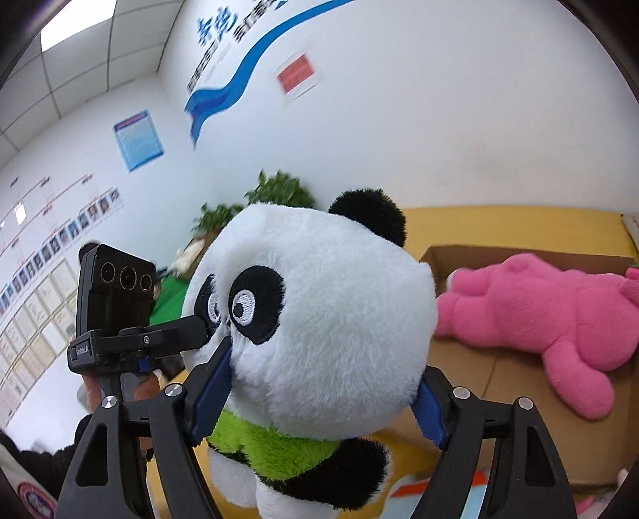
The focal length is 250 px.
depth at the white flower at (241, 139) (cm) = Can't see any white flower.
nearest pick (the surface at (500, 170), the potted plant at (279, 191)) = surface at (500, 170)
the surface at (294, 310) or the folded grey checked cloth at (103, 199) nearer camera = Not found.
